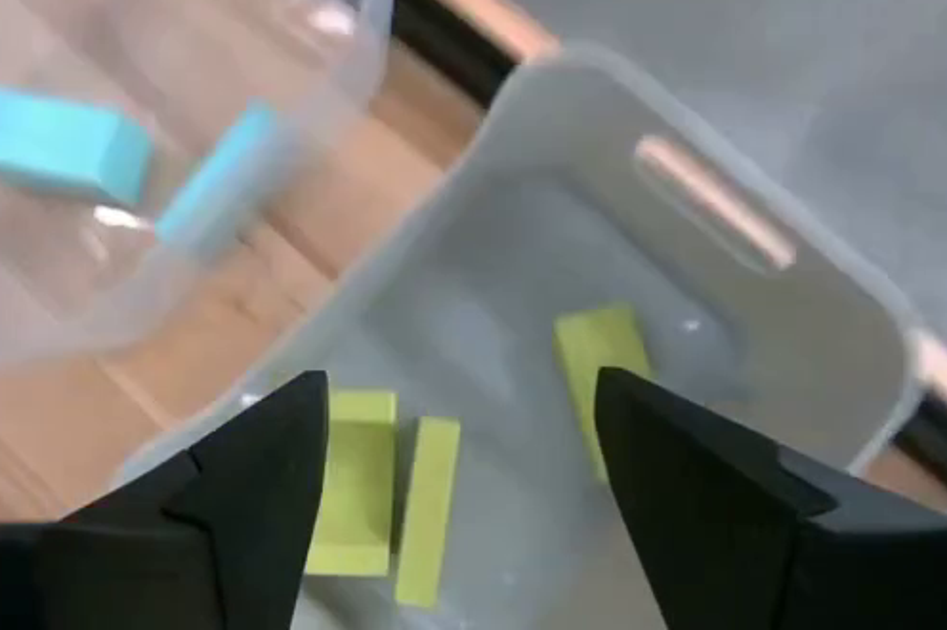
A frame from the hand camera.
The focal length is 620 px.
Quick check: is the lime green bar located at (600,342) to the right of the end effector? Answer in JSON.
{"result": true}
Getting the lime green bar to the green block located at (350,546) means moving it which way on screen, right or left? Answer in JSON.
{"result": "left"}
In the image, is the lime green bar down or up with respect to the green block located at (350,546)? Answer in JSON.
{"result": "up"}
Does moving the gripper forward 5.7 cm result in the fingertips passing the green block located at (350,546)? Answer in JSON.
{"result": false}
